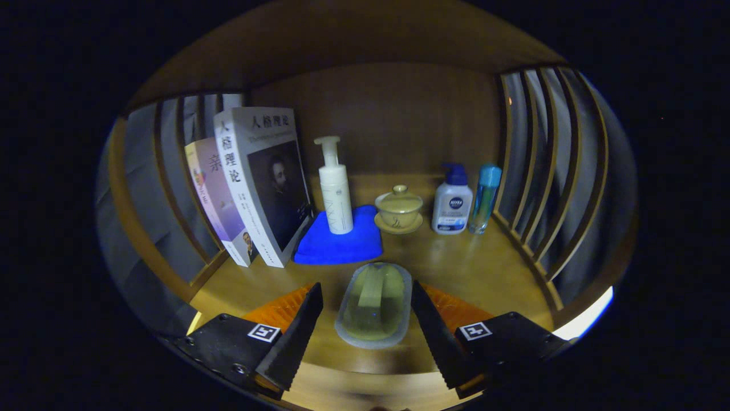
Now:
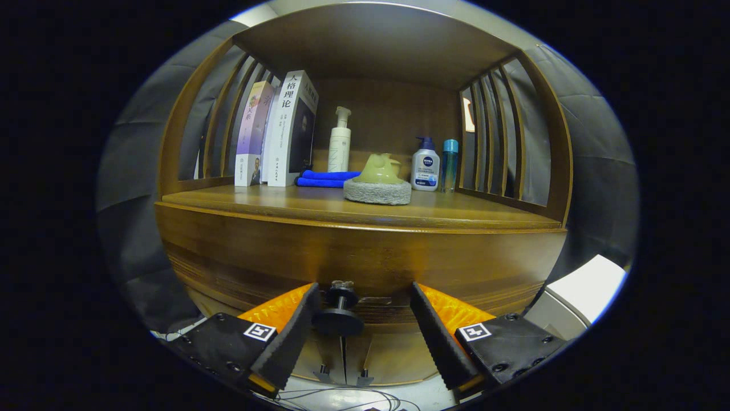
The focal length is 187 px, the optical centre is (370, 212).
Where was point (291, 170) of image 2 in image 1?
[284, 243]
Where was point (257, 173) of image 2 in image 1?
[252, 248]
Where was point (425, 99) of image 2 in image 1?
[451, 86]
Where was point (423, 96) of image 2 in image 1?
[447, 82]
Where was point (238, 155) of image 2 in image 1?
[223, 241]
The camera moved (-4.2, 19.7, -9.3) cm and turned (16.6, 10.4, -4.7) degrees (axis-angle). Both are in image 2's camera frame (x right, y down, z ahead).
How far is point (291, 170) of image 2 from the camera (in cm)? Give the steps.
In image 1: (284, 243)
Lens distortion: too large to triangulate
Depth: about 30.1 cm
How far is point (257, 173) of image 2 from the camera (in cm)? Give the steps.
In image 1: (252, 248)
Lens distortion: too large to triangulate
Depth: about 29.1 cm
